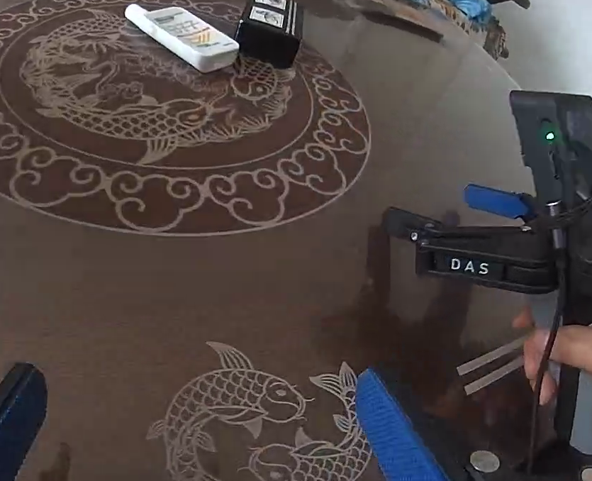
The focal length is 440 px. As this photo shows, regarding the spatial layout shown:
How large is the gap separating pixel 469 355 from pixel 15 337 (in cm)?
26.4

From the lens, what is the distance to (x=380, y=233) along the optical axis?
0.295 m

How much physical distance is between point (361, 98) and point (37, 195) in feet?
0.993

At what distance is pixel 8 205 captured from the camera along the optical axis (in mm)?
197

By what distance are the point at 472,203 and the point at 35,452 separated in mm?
345

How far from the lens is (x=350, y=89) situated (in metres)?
0.405

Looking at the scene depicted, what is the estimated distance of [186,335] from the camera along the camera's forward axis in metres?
0.199

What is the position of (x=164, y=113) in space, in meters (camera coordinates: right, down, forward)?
(-0.088, -0.089, 0.284)

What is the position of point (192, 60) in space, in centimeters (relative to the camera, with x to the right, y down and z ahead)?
(-7.7, -14.4, 32.1)

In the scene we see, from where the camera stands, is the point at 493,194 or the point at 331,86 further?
the point at 331,86

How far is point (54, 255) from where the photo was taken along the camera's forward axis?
19.3 centimetres

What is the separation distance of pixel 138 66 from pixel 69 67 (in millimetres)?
55

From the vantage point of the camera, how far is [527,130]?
0.199 m

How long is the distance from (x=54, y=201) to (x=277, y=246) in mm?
129

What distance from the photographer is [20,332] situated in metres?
0.164

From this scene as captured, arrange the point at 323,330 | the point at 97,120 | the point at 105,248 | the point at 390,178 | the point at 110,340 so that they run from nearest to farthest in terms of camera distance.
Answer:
the point at 110,340
the point at 105,248
the point at 323,330
the point at 97,120
the point at 390,178

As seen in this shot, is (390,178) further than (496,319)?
Yes

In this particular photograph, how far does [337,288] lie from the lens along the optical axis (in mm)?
253

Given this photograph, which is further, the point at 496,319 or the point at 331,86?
the point at 331,86

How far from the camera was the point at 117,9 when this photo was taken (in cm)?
35.4

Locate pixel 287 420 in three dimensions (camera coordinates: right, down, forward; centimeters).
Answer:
(-0.1, 8.4, 19.4)

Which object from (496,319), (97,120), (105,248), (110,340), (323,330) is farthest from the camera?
(496,319)
